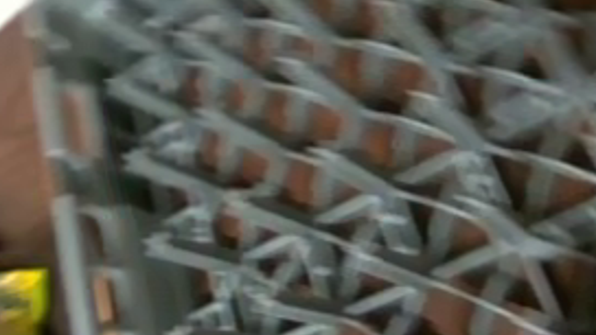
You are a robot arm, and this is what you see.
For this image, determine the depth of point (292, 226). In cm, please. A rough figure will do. 41 centimeters
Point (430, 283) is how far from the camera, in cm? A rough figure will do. 37 centimeters
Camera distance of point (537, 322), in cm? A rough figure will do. 34 centimeters
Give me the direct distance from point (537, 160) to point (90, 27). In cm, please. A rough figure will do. 32 centimeters
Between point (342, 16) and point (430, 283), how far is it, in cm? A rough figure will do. 17 centimeters
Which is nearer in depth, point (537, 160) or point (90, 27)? point (537, 160)
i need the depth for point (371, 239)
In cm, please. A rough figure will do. 39 centimeters
